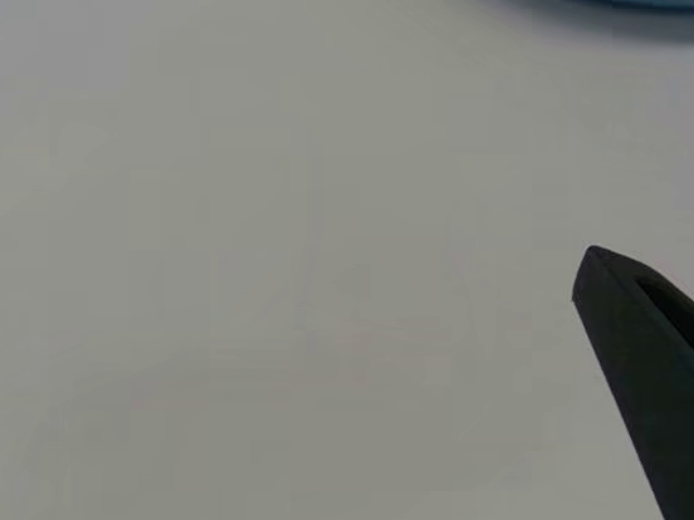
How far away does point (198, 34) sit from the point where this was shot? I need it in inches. 15.1 inches
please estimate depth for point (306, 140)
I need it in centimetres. 30.9 centimetres
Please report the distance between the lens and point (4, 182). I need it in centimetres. 29.2 centimetres
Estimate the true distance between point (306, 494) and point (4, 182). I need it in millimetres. 178 millimetres
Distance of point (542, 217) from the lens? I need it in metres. 0.270 metres
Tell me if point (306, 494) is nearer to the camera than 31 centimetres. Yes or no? Yes
